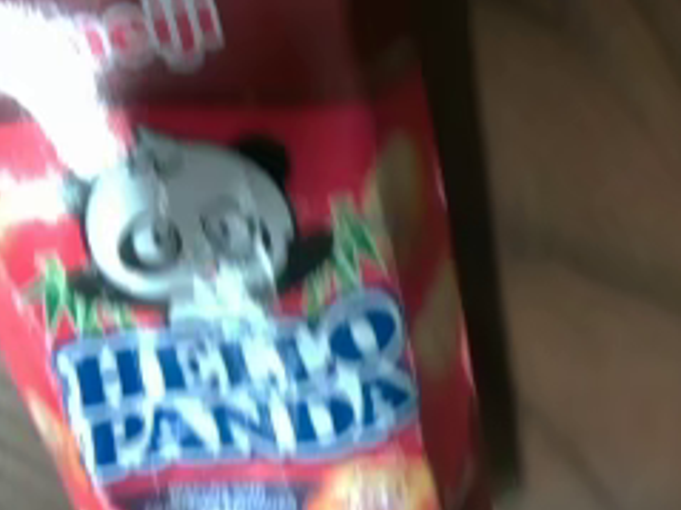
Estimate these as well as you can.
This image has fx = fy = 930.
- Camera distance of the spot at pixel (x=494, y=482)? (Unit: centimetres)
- approx. 21.5 cm
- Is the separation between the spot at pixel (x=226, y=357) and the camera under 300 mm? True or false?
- true
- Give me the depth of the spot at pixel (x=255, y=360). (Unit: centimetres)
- approx. 14.3 cm
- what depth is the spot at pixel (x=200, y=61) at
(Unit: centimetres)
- approx. 12.2 cm
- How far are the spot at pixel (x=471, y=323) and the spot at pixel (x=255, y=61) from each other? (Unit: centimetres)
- approx. 9.2 cm
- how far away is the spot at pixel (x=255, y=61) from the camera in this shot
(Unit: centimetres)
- approx. 12.3 cm
